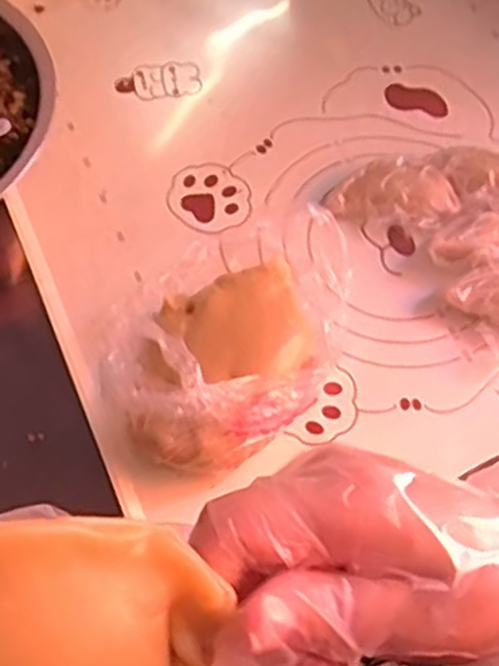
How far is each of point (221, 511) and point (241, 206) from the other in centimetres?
64.3

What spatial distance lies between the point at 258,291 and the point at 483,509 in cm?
48.8

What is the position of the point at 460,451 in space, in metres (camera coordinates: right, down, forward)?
(0.196, 0.110, 0.741)

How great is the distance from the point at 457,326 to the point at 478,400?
0.260ft

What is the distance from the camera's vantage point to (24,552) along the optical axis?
0.608 feet

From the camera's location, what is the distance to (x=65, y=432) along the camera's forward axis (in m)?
0.706

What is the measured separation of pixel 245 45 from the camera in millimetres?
935

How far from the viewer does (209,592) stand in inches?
8.14

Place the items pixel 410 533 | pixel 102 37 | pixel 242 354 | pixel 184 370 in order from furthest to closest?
pixel 102 37 > pixel 242 354 > pixel 184 370 > pixel 410 533

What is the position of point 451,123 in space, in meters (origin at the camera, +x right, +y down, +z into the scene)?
(0.232, -0.242, 0.928)

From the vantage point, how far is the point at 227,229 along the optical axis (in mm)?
817

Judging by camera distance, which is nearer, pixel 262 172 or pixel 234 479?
pixel 234 479

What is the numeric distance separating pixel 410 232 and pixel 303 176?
131mm

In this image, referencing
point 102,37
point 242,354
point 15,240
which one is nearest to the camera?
point 242,354

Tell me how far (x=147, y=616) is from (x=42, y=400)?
54.1cm

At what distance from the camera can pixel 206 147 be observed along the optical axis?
86.2cm

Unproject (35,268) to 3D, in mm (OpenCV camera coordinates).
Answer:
(-213, -64, 783)

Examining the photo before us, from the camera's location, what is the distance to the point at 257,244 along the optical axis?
31.86 inches

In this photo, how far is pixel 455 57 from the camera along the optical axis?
3.172 feet

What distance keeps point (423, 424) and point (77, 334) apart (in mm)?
338

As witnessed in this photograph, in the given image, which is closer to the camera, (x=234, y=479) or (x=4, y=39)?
(x=234, y=479)

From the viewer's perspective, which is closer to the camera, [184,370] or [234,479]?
[184,370]

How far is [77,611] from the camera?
191 mm
